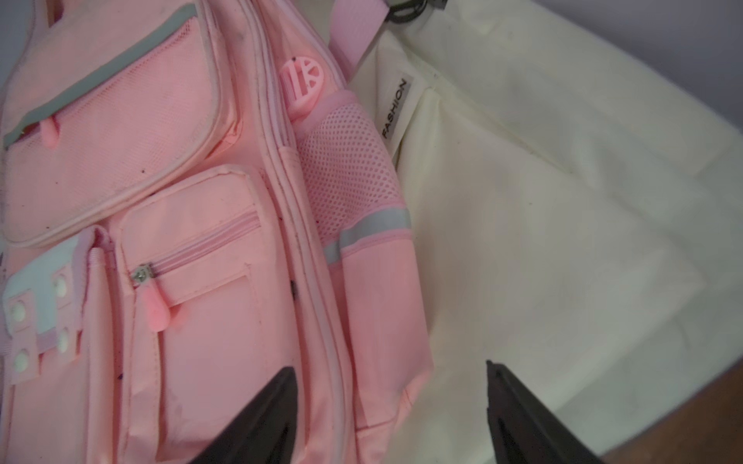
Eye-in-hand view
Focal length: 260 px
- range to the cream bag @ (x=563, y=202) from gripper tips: 13 centimetres
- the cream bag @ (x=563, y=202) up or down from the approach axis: up
